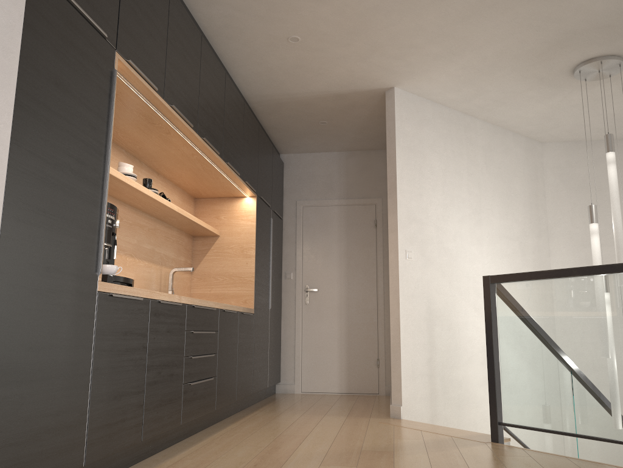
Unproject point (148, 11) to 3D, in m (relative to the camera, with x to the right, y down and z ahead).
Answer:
(-0.85, -1.15, 2.80)

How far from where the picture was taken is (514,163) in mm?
5523

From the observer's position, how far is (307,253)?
19.9 feet

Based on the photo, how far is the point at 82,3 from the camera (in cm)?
219

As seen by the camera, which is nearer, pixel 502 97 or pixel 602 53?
pixel 602 53

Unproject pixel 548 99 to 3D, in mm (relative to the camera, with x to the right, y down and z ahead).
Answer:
(2110, -1200, 4805)

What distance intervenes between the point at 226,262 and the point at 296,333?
144 centimetres

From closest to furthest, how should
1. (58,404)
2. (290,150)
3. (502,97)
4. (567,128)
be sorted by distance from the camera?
(58,404) < (502,97) < (567,128) < (290,150)

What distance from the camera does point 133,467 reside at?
8.49 ft

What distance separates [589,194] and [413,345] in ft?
9.52

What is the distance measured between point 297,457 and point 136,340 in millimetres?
1035

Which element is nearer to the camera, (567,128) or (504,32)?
(504,32)

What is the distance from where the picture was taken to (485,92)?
4.68m

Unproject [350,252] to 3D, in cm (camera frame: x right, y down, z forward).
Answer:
(43, 21, 600)

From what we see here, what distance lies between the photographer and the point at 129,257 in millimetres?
3769

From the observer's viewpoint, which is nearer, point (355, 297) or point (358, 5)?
point (358, 5)

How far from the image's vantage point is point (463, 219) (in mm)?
4890

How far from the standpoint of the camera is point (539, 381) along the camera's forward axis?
10.1ft

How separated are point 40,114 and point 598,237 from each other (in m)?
3.72

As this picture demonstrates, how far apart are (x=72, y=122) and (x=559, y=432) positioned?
2.87m

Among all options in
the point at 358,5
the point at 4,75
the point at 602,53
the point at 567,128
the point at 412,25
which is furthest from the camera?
the point at 567,128

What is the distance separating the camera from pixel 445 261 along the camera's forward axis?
4.66m

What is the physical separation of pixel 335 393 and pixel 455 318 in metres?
1.78
